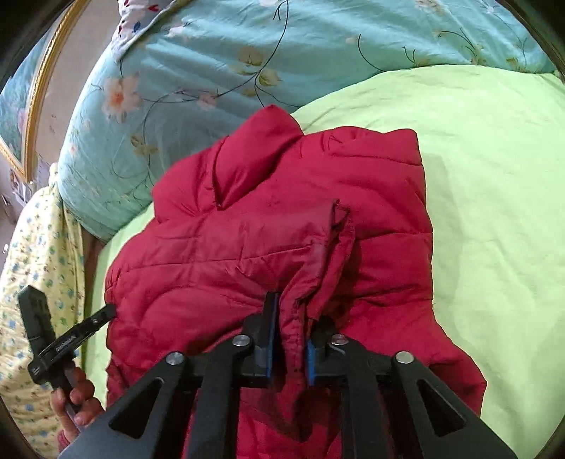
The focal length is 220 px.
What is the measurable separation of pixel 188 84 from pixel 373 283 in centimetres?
35.5

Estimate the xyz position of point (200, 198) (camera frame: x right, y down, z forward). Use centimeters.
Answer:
(-11.0, -5.5, 25.8)

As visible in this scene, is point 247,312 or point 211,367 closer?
point 211,367

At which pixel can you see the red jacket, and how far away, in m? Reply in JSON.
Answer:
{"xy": [247, 240], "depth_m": 0.129}

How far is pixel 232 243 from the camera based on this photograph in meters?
0.134

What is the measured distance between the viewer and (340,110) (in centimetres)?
23.9

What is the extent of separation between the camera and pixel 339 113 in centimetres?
23.9

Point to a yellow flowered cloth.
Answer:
(39, 254)

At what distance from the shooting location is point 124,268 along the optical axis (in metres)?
0.191

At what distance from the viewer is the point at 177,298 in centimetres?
14.5

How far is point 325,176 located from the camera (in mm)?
139

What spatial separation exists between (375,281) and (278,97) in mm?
294

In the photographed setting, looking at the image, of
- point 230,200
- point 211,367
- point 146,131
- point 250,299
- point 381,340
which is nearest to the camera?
point 211,367

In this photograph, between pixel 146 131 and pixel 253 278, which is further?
pixel 146 131

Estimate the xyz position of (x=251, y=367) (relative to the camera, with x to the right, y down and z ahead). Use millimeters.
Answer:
(-13, 45, 68)

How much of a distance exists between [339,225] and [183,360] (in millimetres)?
95

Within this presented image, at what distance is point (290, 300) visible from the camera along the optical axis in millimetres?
98

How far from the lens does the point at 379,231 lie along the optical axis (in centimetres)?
11.7

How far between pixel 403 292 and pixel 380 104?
22.7 centimetres
